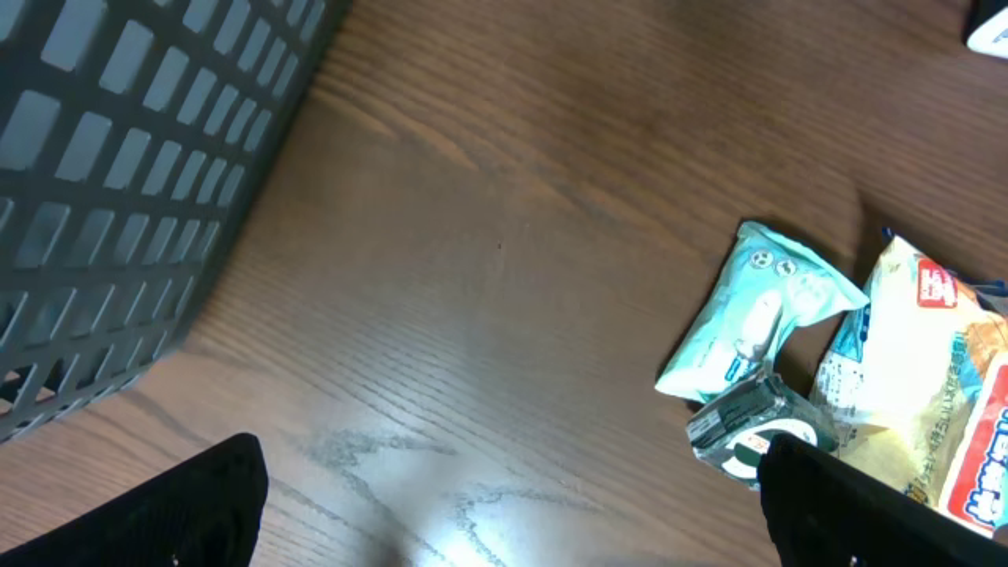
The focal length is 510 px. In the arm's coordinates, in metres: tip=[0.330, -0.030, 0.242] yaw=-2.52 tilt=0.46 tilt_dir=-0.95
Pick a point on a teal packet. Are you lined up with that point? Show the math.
Teal packet: pixel (781, 290)
Where the gripper would land: (504, 336)
Gap right in the picture ≈ 0.169 m
Gap up in the picture ≈ 0.033 m
Picture right, in the arm's axes = (cos(yaw), sin(yaw)) = (cos(-2.52), sin(-2.52)) = (-0.813, -0.582)
Picture up, in the arm's axes = (-sin(yaw), cos(yaw)) = (0.582, -0.813)
Move = gap right · picture right + gap up · picture up = 0.169 · (-0.813, -0.582) + 0.033 · (0.582, -0.813) = (-0.118, -0.125) m
New position = tip + move = (0.330, -0.030) + (-0.118, -0.125) = (0.212, -0.155) m
Distance to move = √((-0.118)² + (-0.125)²) = 0.172 m
Lined up (within 0.02 m)? 0.172 ≥ 0.02, so no
